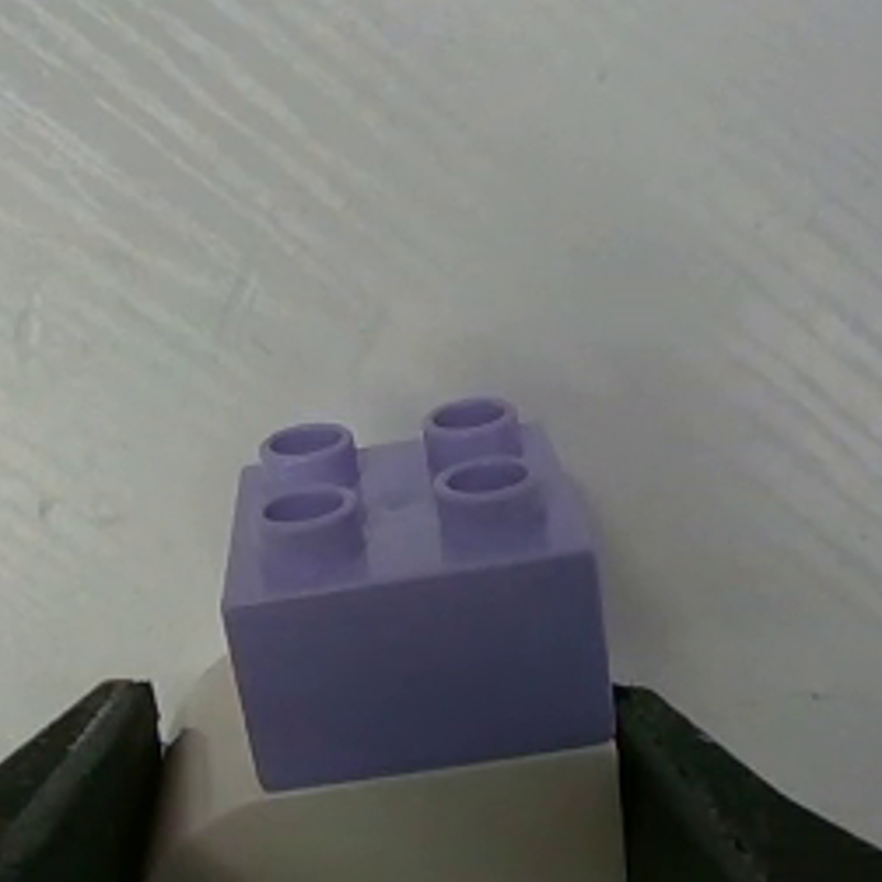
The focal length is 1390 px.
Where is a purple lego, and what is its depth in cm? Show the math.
Position in the image: (411, 596)
Opposite edges: (227, 618), (597, 562)
Span in the image = sqrt((597 - 227)^2 + (618 - 562)^2) = 374 px
Actual span ≈ 3.1 cm
Depth = focal length * actual span / span in the image = 1390 * 3.1 / 374 = 11.5 cm
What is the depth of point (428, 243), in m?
0.15
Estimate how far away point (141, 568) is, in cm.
16.6
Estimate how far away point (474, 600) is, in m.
0.11
